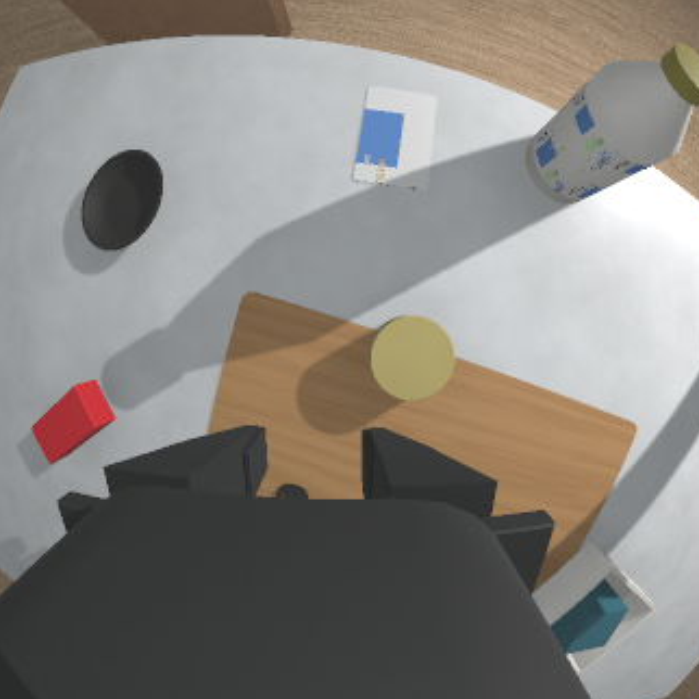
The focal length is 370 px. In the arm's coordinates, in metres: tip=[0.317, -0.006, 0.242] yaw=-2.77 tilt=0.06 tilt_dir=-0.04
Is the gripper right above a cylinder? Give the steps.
Cylinder: pixel (411, 357)
Where the gripper would land: (342, 375)
Error right in the image: about 0.046 m
Error up in the image: about 0.018 m
Image right, in the arm's axes = (cos(yaw), sin(yaw)) = (cos(-2.77), sin(-2.77)) = (-0.932, -0.363)
Image up, in the arm's axes = (-sin(yaw), cos(yaw)) = (0.363, -0.932)
Move = error right * image right + error up * image up = 0.046 * (-0.932, -0.363) + 0.018 * (0.363, -0.932) = (-0.036, -0.033) m
Goal = tip + move = (0.317, -0.006) + (-0.036, -0.033) = (0.281, -0.039) m
Length of the move = sqrt((-0.036)^2 + (-0.033)^2) = 0.049 m
Lined up (within 0.02 m)? 0.049 >= 0.02, so no
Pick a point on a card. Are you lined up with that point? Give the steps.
Card: pixel (396, 137)
Where the gripper would land: (342, 375)
Error right in the image: about 0.039 m
Error up in the image: about 0.178 m
Image right, in the arm's axes = (cos(yaw), sin(yaw)) = (cos(-2.77), sin(-2.77)) = (-0.932, -0.363)
Image up, in the arm's axes = (-sin(yaw), cos(yaw)) = (0.363, -0.932)
Move = error right * image right + error up * image up = 0.039 * (-0.932, -0.363) + 0.178 * (0.363, -0.932) = (0.028, -0.180) m
Goal = tip + move = (0.317, -0.006) + (0.028, -0.180) = (0.345, -0.186) m
Length of the move = sqrt(0.028^2 + (-0.180)^2) = 0.182 m
Lined up (within 0.02 m)? 0.182 >= 0.02, so no
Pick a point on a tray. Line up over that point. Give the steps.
Tray: pixel (578, 585)
Where the gripper would land: (342, 375)
Error right in the image: about 0.216 m
Error up in the image: about -0.185 m
Image right, in the arm's axes = (cos(yaw), sin(yaw)) = (cos(-2.77), sin(-2.77)) = (-0.932, -0.363)
Image up, in the arm's axes = (-sin(yaw), cos(yaw)) = (0.363, -0.932)
Move = error right * image right + error up * image up = 0.216 * (-0.932, -0.363) + (-0.185) * (0.363, -0.932) = (-0.268, 0.094) m
Goal = tip + move = (0.317, -0.006) + (-0.268, 0.094) = (0.049, 0.088) m
Length of the move = sqrt((-0.268)^2 + 0.094^2) = 0.284 m
Lined up already (within 0.02 m)? 0.284 >= 0.02, so no
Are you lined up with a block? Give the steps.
Block: pixel (72, 420)
Where the gripper would land: (342, 375)
Error right in the image: about -0.227 m
Error up in the image: about -0.039 m
Image right, in the arm's axes = (cos(yaw), sin(yaw)) = (cos(-2.77), sin(-2.77)) = (-0.932, -0.363)
Image up, in the arm's axes = (-sin(yaw), cos(yaw)) = (0.363, -0.932)
Move = error right * image right + error up * image up = -0.227 * (-0.932, -0.363) + (-0.039) * (0.363, -0.932) = (0.197, 0.119) m
Goal = tip + move = (0.317, -0.006) + (0.197, 0.119) = (0.514, 0.113) m
Length of the move = sqrt(0.197^2 + 0.119^2) = 0.230 m
Lined up (within 0.02 m)? 0.230 >= 0.02, so no
